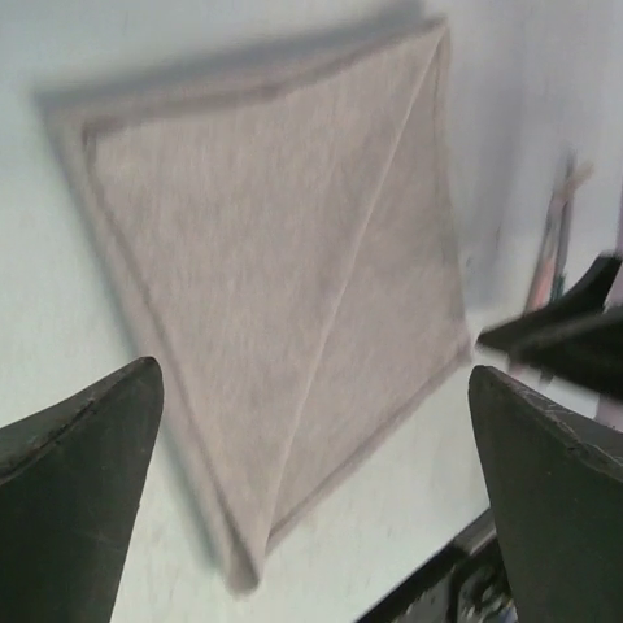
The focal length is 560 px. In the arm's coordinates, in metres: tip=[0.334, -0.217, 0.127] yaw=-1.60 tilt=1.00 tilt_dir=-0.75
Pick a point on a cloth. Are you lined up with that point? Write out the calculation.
Cloth: at (257, 174)
Spot straight below the gripper: (108, 318)
Error right in the picture ≈ 0.080 m
Error up in the picture ≈ 0.059 m
Picture right, in the arm's axes = (cos(yaw), sin(yaw)) = (cos(-1.60), sin(-1.60)) = (-0.029, -1.000)
Picture up, in the arm's axes = (-sin(yaw), cos(yaw)) = (1.000, -0.029)
Move = error right · picture right + error up · picture up = 0.080 · (-0.029, -1.000) + 0.059 · (1.000, -0.029) = (0.057, -0.082) m
New position = tip + move = (0.334, -0.217) + (0.057, -0.082) = (0.391, -0.299) m
Distance to move = √(0.057² + (-0.082)²) = 0.100 m
Lined up (within 0.02 m)? 0.100 ≥ 0.02, so no
